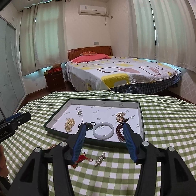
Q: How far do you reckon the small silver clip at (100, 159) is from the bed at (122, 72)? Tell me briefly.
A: Around 65.6 cm.
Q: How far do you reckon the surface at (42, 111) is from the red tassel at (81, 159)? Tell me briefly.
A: Around 36.5 cm.
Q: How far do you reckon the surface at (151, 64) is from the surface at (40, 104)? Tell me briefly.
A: Around 146.5 cm.
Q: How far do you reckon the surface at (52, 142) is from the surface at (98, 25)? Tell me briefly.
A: Around 317.0 cm.
